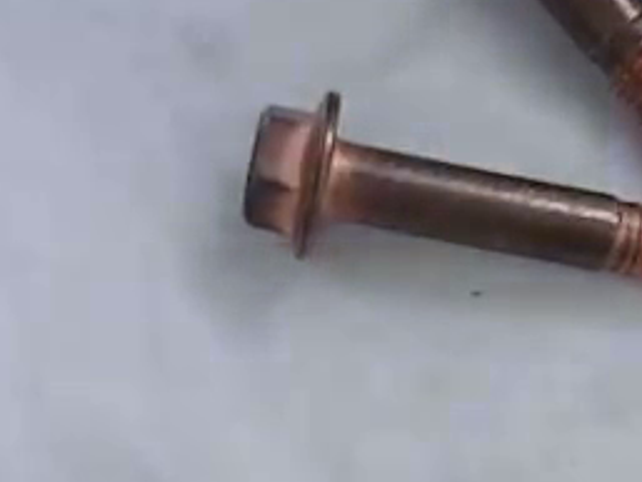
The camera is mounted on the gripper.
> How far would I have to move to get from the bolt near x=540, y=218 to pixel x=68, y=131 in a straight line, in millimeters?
Around 65 mm.
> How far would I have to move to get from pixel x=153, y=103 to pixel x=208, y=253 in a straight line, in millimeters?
Around 23 mm.
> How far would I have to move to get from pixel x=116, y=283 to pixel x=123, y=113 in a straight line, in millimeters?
Around 24 mm.
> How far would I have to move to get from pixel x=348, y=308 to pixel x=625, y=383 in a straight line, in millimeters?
Around 37 mm.
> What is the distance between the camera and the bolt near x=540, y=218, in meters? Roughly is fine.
Around 0.14 m.
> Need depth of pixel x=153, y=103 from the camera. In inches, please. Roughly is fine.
Around 6 in.
